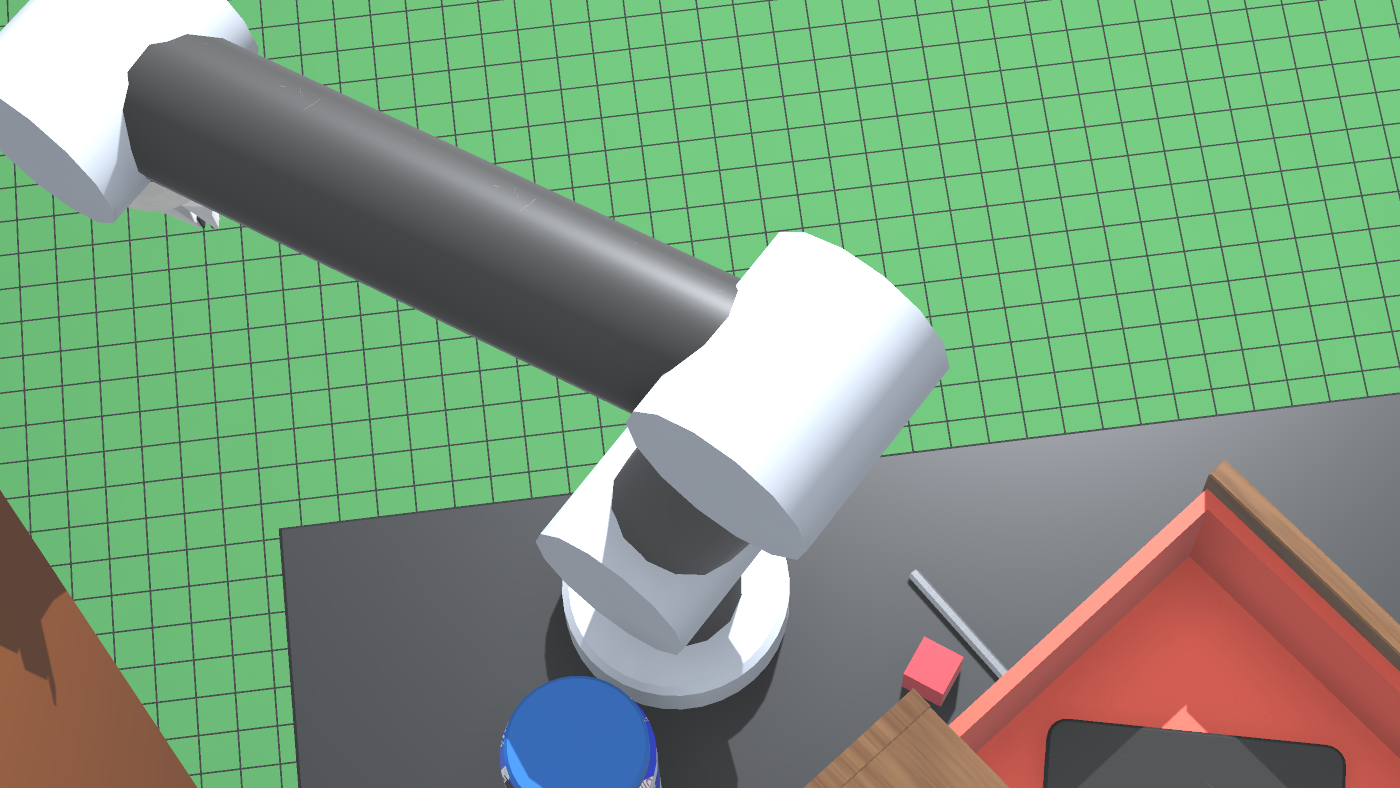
The camera depth at the block at (932, 671) is 1.74 meters.
The depth of point (891, 533) is 1.80 meters.
The estimated depth of point (1107, 683) from the camera is 1.64 meters.
